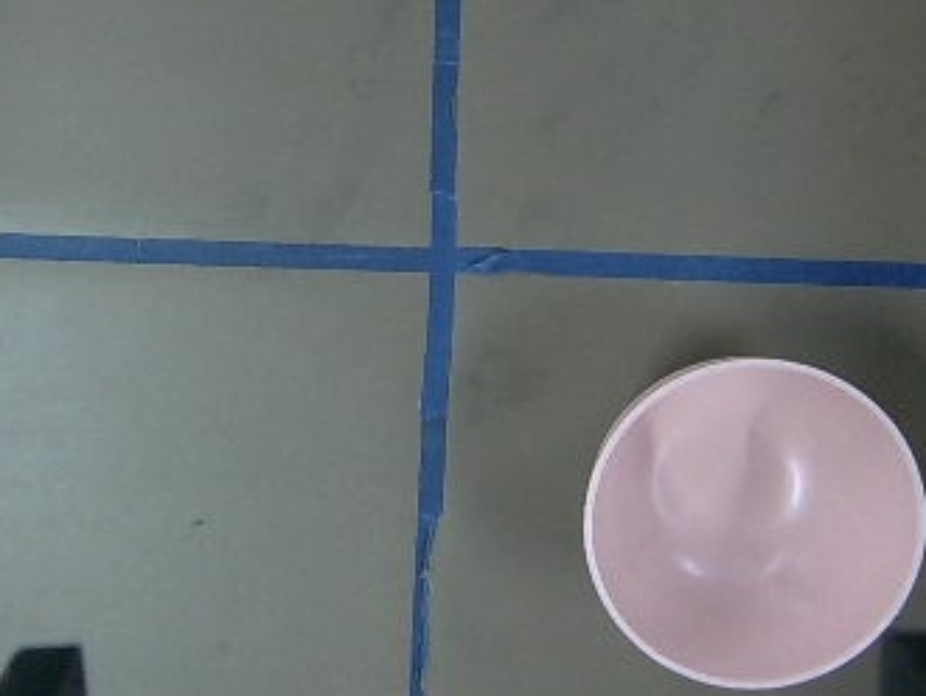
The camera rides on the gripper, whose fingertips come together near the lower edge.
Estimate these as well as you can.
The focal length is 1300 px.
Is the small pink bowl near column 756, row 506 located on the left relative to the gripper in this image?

no

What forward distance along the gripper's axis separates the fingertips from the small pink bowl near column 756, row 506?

34.5cm

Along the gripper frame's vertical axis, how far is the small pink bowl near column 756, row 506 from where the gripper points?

down: 9.9cm

